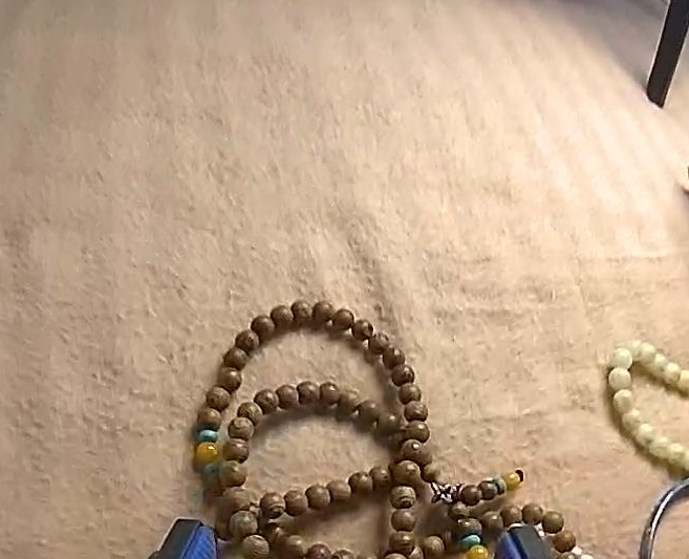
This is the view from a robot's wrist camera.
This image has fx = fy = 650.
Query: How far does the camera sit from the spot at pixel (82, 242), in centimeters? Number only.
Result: 19
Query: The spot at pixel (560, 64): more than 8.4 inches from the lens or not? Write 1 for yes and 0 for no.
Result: 1
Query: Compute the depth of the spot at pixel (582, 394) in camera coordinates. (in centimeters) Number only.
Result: 21
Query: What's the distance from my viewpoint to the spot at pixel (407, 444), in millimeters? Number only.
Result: 176
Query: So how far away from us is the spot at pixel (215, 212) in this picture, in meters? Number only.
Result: 0.21
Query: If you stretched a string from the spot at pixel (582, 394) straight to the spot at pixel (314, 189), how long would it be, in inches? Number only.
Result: 5
